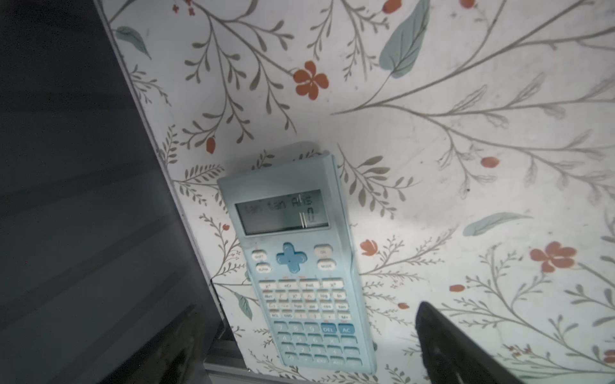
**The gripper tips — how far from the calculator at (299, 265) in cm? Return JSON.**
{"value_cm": 5.2}

